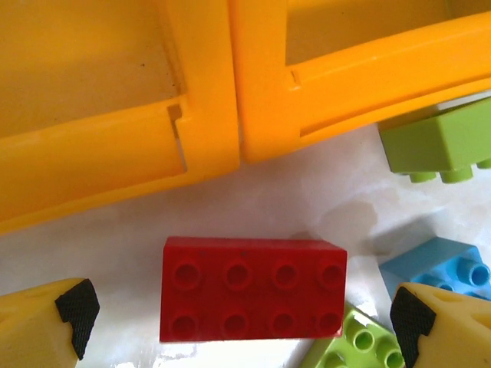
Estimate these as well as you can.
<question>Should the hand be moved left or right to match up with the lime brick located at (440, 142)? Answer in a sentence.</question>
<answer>It's right for the lime brick located at (440, 142).</answer>
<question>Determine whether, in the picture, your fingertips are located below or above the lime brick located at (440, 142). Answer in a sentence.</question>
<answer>The fingertips appear below the lime brick located at (440, 142) in the picture.</answer>
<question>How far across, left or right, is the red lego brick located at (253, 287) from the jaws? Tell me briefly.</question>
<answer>About 0.3 cm to the right.</answer>
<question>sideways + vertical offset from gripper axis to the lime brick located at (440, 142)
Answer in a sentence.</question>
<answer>To line the gripper up with the lime brick located at (440, 142) in its own frame, it should move 6.6 cm to the right and 4.1 cm up.</answer>
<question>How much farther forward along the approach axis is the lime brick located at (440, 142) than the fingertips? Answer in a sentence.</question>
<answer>The lime brick located at (440, 142) is 2.7 cm ahead.</answer>
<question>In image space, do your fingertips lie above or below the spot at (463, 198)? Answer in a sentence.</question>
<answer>The fingertips appear below the spot at (463, 198) in the picture.</answer>
